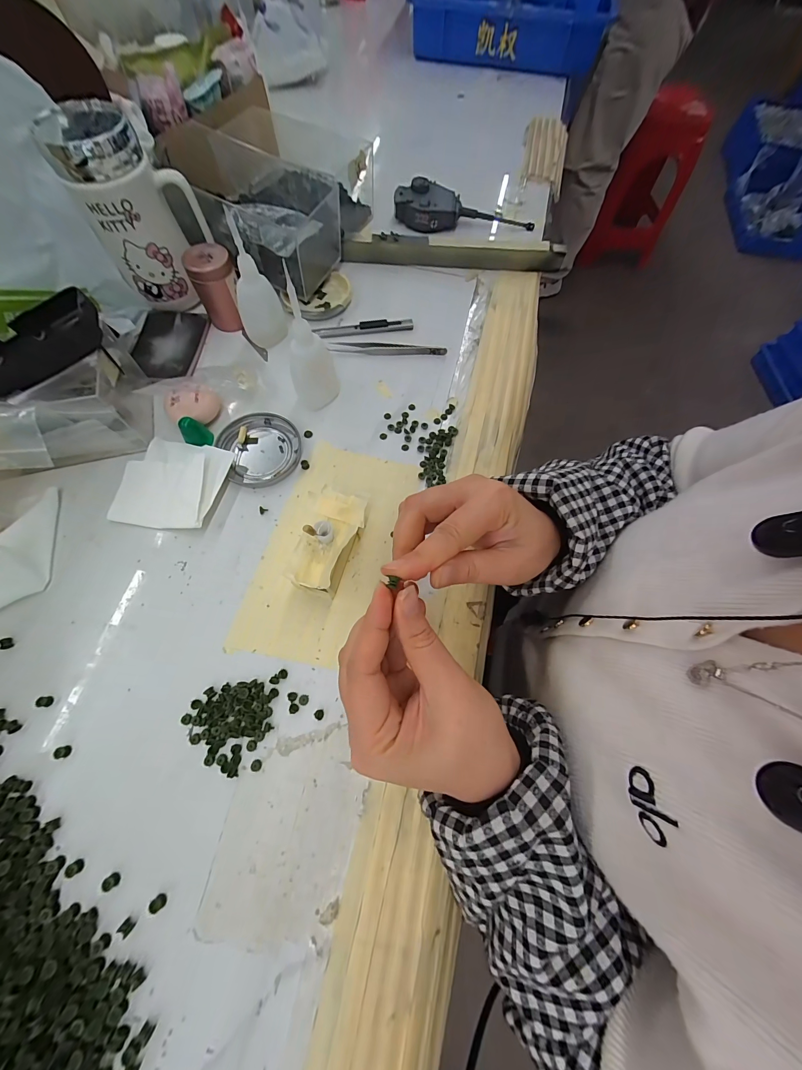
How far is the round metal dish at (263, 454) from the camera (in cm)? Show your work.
Opposite edges: (214, 444), (301, 444)
Real size across the line of sight: about 8.4 cm
Apparent size = 301 - 214 = 87 px
Focal length: about 340 px
Depth = focal length * real size / apparent size = 340 * 8.4 / 87 = 32.8 cm
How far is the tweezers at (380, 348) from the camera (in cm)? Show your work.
Opposite edges: (329, 347), (446, 349)
Real size across the line of sight: about 13.0 cm
Apparent size = sqrt((446 - 329)^2 + (349 - 347)^2) = 117 px
Depth = focal length * real size / apparent size = 340 * 13.0 / 117 = 37.8 cm
